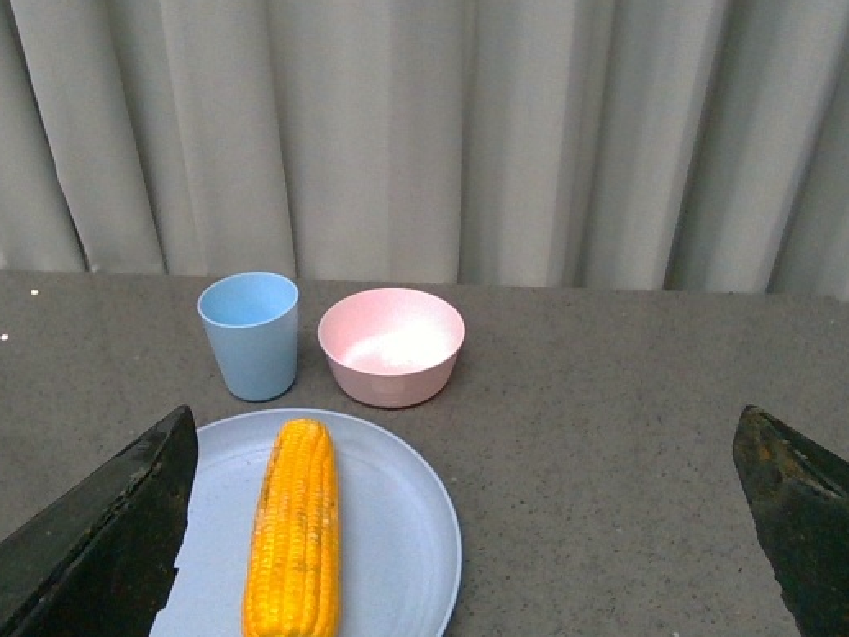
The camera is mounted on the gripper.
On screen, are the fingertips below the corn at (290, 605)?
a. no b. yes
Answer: a
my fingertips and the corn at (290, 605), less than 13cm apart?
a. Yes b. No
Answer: b
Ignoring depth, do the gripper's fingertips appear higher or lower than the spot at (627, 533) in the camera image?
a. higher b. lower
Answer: a
